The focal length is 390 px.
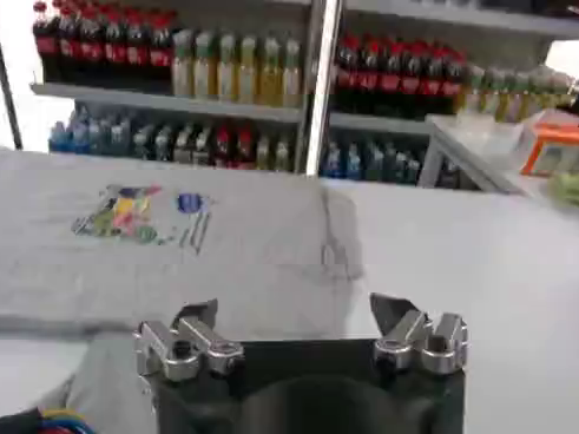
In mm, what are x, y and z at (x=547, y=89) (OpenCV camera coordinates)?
(876, -433, 1323)

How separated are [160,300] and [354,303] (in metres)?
0.180

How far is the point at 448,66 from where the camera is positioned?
4.231 feet

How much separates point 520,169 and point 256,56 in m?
0.870

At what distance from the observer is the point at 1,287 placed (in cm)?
33.7

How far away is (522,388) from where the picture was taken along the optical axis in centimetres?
30.7

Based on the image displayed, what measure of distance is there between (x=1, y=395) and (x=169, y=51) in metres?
1.211

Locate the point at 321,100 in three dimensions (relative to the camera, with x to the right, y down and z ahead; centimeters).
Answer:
(9.6, -35.2, 119.1)

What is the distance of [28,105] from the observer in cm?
192.7

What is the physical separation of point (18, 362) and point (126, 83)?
1211 millimetres

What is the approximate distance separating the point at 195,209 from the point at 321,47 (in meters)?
0.797

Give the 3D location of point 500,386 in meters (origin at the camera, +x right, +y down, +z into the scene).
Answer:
(0.168, 0.134, 0.305)

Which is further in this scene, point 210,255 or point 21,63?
point 21,63

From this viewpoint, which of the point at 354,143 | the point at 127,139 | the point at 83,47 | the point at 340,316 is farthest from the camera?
the point at 354,143

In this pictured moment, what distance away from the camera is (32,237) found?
406 mm

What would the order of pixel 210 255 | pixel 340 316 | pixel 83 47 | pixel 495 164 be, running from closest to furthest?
pixel 340 316, pixel 210 255, pixel 495 164, pixel 83 47

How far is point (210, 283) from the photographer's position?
0.374 metres

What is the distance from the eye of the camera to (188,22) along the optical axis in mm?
1496

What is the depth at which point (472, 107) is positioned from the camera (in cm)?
134.1

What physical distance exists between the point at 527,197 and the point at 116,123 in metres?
1.321

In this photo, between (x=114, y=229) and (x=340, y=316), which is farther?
(x=114, y=229)

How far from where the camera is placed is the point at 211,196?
535mm

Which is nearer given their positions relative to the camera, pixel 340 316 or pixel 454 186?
pixel 340 316
